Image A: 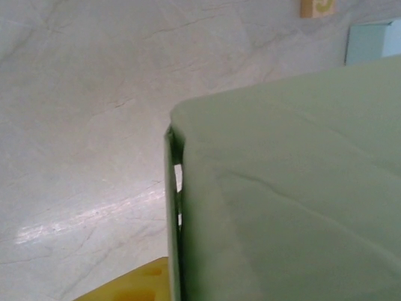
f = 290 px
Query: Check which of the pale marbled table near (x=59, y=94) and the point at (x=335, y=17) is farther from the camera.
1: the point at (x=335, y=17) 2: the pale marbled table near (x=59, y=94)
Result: 1: the point at (x=335, y=17)
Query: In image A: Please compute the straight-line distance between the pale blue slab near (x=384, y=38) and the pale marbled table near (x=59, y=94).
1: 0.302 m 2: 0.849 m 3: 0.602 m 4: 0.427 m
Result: 1: 0.302 m
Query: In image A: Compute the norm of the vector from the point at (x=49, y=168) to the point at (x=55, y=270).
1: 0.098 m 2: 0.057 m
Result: 1: 0.098 m
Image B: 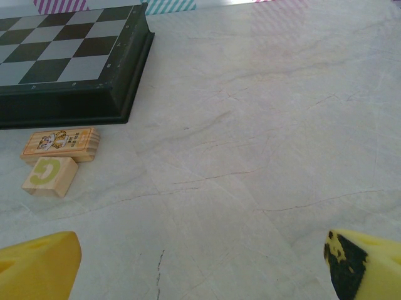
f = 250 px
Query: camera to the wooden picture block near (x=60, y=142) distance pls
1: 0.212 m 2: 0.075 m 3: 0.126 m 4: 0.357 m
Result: 1: 0.212 m
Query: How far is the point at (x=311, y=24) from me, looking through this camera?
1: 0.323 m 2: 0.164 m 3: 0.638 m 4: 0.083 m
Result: 1: 0.323 m
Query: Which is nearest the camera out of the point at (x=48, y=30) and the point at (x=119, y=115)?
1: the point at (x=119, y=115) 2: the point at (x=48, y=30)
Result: 1: the point at (x=119, y=115)
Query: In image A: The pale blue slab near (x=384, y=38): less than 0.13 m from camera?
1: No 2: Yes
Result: 1: No
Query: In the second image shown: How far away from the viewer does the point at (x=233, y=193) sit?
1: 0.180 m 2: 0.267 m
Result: 1: 0.180 m
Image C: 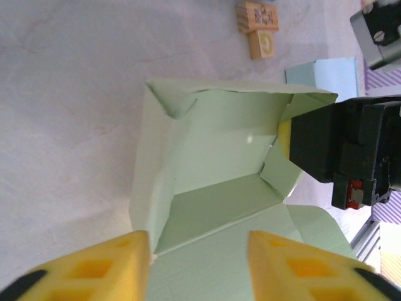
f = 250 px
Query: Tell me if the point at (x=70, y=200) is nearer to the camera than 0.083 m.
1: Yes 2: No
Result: 2: No
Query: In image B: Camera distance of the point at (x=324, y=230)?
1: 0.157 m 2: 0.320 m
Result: 1: 0.157 m
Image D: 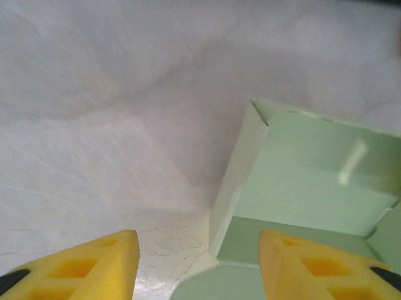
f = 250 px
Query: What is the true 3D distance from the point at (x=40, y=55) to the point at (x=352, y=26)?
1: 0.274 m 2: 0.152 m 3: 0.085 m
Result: 1: 0.274 m
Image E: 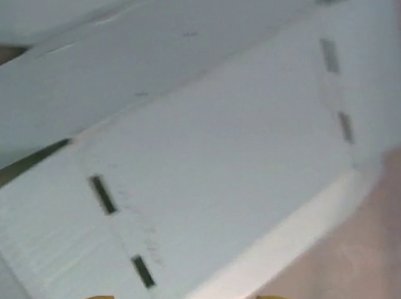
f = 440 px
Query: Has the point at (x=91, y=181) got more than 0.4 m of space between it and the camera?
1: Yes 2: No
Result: 2: No
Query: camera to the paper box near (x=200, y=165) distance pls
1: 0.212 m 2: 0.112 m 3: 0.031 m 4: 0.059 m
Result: 1: 0.212 m
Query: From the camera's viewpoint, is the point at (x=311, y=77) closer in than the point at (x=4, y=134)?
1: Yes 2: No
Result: 2: No
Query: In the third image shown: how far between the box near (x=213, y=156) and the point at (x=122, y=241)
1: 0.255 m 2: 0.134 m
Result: 2: 0.134 m
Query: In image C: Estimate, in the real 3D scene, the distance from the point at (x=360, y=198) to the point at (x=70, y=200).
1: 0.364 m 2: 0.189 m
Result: 2: 0.189 m
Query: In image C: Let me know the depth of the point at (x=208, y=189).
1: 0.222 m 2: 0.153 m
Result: 1: 0.222 m
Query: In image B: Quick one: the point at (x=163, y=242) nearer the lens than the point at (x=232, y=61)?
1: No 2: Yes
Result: 2: Yes
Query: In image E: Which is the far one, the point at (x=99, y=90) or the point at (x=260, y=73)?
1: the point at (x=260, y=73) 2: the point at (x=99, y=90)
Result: 1: the point at (x=260, y=73)
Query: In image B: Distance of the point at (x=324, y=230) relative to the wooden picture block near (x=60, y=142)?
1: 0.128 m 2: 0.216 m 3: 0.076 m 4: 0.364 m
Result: 2: 0.216 m
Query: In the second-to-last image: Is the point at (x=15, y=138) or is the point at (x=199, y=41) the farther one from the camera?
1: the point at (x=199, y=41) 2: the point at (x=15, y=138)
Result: 1: the point at (x=199, y=41)
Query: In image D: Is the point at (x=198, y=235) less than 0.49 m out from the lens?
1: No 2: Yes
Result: 2: Yes
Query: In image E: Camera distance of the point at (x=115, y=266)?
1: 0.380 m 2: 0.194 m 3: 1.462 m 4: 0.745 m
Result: 2: 0.194 m
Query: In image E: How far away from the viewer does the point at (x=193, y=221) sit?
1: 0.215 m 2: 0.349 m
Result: 1: 0.215 m
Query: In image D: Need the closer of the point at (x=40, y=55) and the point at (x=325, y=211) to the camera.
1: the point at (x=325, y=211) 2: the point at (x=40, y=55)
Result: 2: the point at (x=40, y=55)
